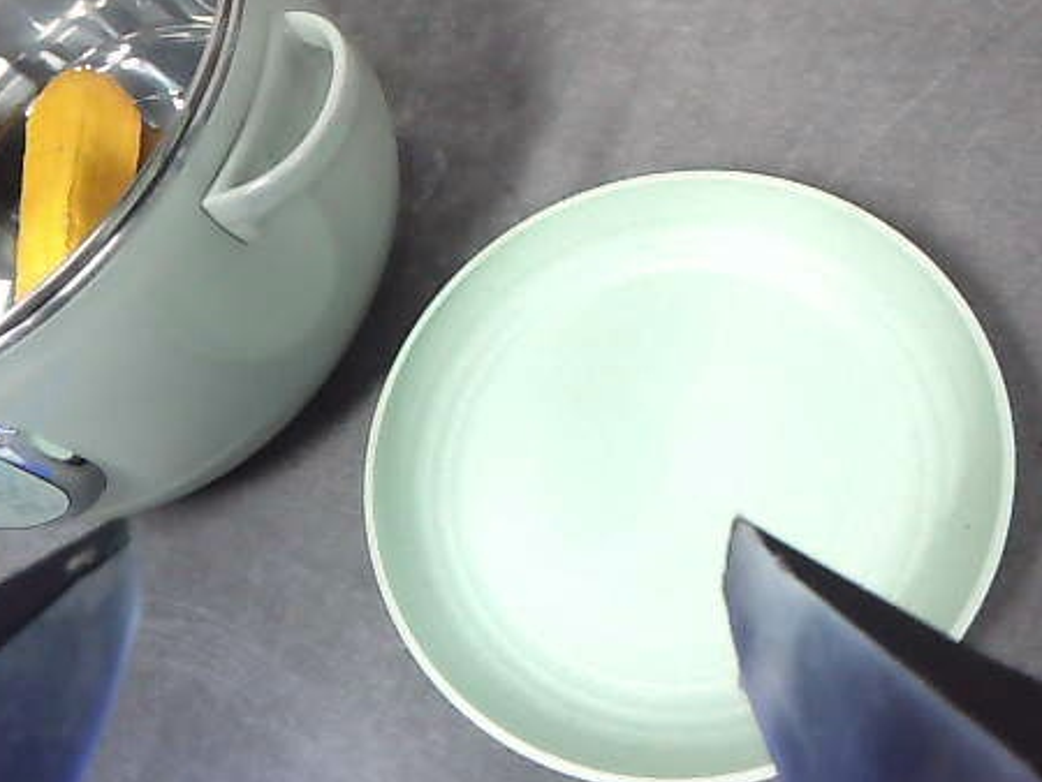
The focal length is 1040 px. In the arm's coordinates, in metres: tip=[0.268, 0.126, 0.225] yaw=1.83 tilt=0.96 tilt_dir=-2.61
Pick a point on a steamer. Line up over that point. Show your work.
Steamer: pixel (172, 325)
Going straight down, the gripper lands at: (675, 776)
Offset right in the image ≈ -0.128 m
Offset up in the image ≈ 0.124 m
Image right, in the arm's axes = (cos(yaw), sin(yaw)) = (cos(1.83), sin(1.83)) = (-0.256, 0.967)
Image up, in the arm's axes = (-sin(yaw), cos(yaw)) = (-0.967, -0.256)
Move = offset right × image right + offset up × image up = -0.128 × (-0.256, 0.967) + 0.124 × (-0.967, -0.256) = (-0.087, -0.156) m
Goal = tip + move = (0.268, 0.126) + (-0.087, -0.156) = (0.181, -0.030) m
Distance to move = √((-0.087)² + (-0.156)²) = 0.179 m
Lined up already (within 0.02 m)? 0.179 ≥ 0.02, so no
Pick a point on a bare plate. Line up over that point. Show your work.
Bare plate: pixel (691, 463)
Going straight down, the gripper lands at: (675, 776)
Offset right in the image ≈ 0.013 m
Offset up in the image ≈ 0.097 m
Image right, in the arm's axes = (cos(yaw), sin(yaw)) = (cos(1.83), sin(1.83)) = (-0.256, 0.967)
Image up, in the arm's axes = (-sin(yaw), cos(yaw)) = (-0.967, -0.256)
Move = offset right × image right + offset up × image up = 0.013 × (-0.256, 0.967) + 0.097 × (-0.967, -0.256) = (-0.097, -0.012) m
Goal = tip + move = (0.268, 0.126) + (-0.097, -0.012) = (0.171, 0.114) m
Distance to move = √((-0.097)² + (-0.012)²) = 0.098 m
Lined up already (within 0.02 m)? 0.098 ≥ 0.02, so no
